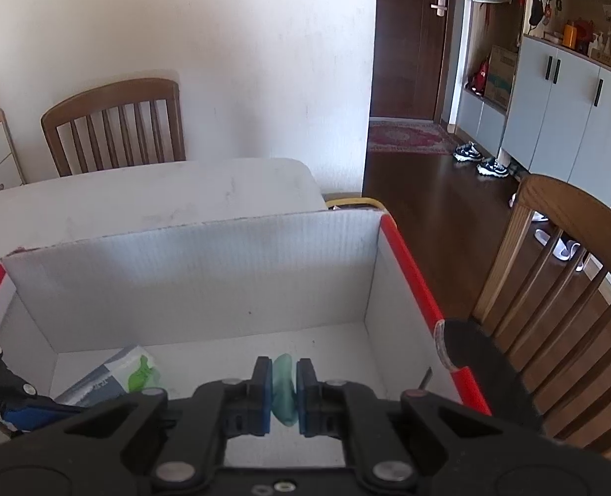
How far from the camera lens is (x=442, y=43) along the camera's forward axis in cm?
243.2

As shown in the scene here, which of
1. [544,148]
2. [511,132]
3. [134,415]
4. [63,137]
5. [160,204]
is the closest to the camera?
[134,415]

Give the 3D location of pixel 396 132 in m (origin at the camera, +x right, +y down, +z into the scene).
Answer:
(0.679, -0.872, 2.613)

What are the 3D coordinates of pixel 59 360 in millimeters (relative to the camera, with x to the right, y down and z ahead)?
(-207, 91, 249)

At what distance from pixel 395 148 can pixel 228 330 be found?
92.62 inches

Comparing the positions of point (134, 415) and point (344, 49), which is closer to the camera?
point (134, 415)

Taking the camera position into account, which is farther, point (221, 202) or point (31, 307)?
point (221, 202)

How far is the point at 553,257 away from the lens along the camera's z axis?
1.519 m

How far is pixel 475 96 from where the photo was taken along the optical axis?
7.553 feet

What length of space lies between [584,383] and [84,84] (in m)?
1.468

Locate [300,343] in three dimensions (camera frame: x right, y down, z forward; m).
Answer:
(-0.004, 0.074, 0.278)

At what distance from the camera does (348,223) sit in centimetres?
23.4

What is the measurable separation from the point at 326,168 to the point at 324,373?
3.557ft

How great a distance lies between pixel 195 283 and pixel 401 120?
2911 mm

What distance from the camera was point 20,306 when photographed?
0.208m

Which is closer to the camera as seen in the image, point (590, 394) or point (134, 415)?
point (134, 415)

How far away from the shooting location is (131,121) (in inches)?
40.37

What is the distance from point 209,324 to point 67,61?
3.692 feet

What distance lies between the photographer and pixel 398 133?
2594mm

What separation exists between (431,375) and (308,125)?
1105 mm

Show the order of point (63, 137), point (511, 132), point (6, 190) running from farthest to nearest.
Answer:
point (511, 132) → point (63, 137) → point (6, 190)

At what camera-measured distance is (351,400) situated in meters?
0.086

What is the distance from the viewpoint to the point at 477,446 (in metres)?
0.058
